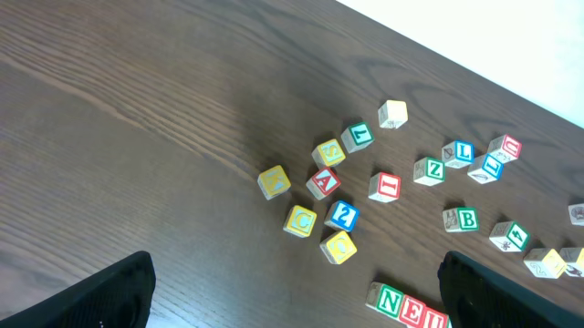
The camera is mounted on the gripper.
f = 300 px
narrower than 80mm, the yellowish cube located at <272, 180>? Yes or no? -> Yes.
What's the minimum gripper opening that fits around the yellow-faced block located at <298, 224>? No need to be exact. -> 32mm wide.
